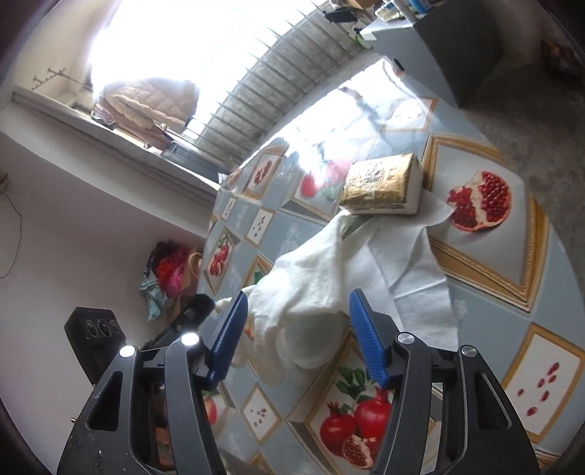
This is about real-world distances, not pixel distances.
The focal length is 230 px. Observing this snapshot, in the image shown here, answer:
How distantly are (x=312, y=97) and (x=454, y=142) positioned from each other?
6.448 ft

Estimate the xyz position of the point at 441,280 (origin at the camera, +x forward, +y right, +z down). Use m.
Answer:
(0.136, 0.101, 0.028)

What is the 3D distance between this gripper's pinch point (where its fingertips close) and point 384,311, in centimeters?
7.5

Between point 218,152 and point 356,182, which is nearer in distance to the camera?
point 356,182

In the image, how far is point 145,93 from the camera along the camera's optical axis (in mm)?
1219

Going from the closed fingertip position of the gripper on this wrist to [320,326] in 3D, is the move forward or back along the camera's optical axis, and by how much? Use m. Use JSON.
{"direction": "forward", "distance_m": 0.048}

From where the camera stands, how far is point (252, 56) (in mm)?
1473

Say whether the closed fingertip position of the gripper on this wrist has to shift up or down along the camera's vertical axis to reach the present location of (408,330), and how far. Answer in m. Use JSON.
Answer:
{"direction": "down", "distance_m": 0.029}

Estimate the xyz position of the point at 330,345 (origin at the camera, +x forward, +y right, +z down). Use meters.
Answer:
(0.179, 0.027, 0.090)

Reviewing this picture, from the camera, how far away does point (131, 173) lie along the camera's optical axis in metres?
1.040

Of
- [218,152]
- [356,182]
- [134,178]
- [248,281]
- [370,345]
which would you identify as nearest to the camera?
[370,345]

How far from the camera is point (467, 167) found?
0.143 m

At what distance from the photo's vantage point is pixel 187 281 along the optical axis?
1133 mm

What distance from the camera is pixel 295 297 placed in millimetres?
169

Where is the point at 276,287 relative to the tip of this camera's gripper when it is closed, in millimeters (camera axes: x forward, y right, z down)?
(56, -20, 2)

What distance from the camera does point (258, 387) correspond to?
228 millimetres

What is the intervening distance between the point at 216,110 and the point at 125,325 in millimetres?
2072

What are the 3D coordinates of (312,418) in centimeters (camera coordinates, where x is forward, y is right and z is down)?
(16.2, 1.2, 16.7)

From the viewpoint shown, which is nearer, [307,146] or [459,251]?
[459,251]

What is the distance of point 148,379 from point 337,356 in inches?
6.09

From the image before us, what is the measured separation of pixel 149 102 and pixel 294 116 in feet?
4.234

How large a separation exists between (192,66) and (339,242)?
90.20 inches

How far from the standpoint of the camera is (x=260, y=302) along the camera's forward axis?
0.180 meters

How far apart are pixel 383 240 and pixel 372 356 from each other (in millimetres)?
128

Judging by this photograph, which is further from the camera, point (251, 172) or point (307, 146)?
point (251, 172)

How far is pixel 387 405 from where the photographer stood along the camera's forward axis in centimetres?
12.4

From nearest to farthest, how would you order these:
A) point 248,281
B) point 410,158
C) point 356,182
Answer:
point 410,158, point 356,182, point 248,281
